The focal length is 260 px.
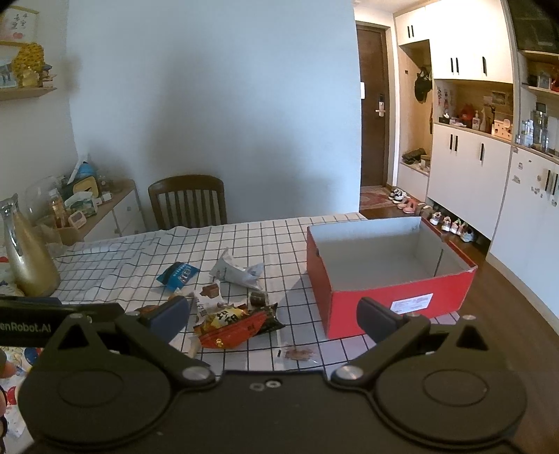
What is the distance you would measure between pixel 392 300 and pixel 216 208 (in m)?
1.147

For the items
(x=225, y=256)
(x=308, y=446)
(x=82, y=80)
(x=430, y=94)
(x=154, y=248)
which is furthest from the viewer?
(x=430, y=94)

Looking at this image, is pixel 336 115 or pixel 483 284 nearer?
pixel 336 115

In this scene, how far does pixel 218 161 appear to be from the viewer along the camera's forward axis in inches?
52.90

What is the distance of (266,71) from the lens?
3.737 feet

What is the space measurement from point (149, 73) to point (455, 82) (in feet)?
8.634

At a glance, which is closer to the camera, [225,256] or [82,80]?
[225,256]

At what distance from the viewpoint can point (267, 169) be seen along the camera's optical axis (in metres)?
1.395

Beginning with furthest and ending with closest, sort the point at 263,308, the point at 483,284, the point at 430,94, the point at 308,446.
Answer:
the point at 430,94, the point at 483,284, the point at 263,308, the point at 308,446

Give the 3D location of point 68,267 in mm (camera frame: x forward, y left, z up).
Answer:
(648, 671, -95)

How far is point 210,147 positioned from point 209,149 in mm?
10

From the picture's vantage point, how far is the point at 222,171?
4.510ft

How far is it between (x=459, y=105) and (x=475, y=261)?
162.7 cm

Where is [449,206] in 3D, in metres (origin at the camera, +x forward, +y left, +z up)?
(2.138, -1.727, 0.315)

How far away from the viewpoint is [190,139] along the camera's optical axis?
1.267 m

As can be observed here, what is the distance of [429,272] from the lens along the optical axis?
0.521 m

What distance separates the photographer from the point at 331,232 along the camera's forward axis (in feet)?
1.805

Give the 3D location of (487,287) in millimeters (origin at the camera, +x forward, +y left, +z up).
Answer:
(1417, -1571, -360)

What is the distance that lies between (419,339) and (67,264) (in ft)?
3.121

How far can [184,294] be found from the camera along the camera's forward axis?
1.772ft

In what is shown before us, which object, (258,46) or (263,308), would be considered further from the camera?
(258,46)

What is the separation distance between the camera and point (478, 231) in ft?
5.772

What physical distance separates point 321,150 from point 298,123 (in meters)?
0.202
